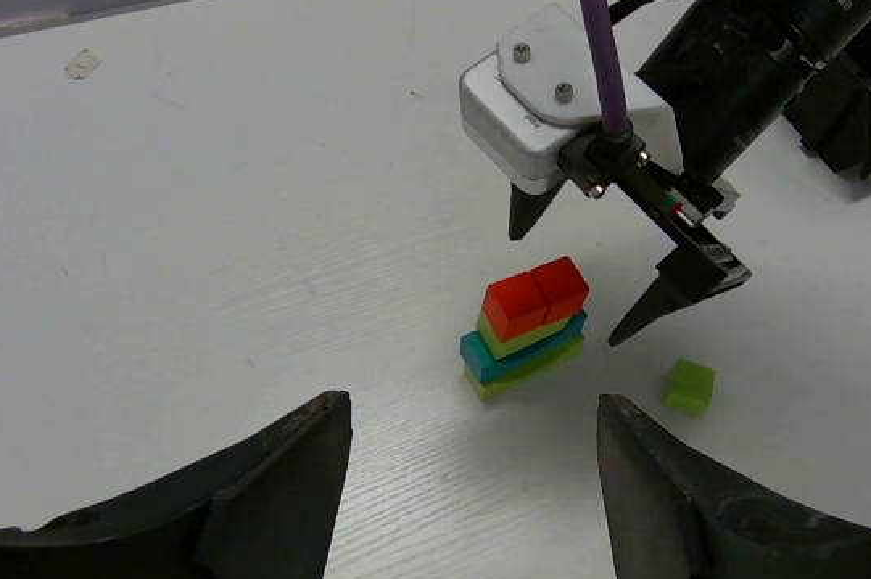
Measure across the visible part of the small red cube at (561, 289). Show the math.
Real size ≈ 3.1 cm
Endpoints: (555, 261), (568, 315)
Apparent size = √((568 − 555)² + (315 − 261)²) = 56 px
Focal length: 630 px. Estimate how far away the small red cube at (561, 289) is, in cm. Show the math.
Depth = focal length × real size ÷ apparent size = 630 × 3.1 ÷ 56 = 34.9 cm
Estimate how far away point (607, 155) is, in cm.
20.5
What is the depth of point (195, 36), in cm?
52.4
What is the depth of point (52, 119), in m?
0.474
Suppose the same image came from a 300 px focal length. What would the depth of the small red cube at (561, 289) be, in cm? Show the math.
Depth = focal length × real size ÷ apparent size = 300 × 3.1 ÷ 56 = 16.6 cm
